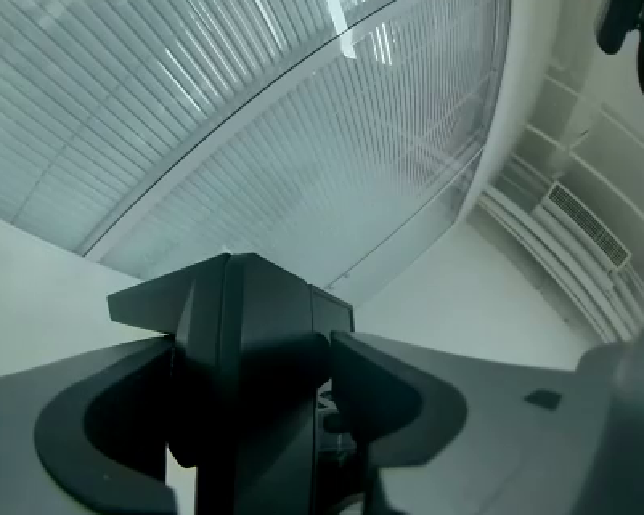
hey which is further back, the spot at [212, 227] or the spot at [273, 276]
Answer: spot at [212, 227]
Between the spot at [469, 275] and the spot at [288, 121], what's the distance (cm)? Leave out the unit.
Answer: 244.5
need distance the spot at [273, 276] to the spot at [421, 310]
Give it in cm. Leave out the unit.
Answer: 241.8
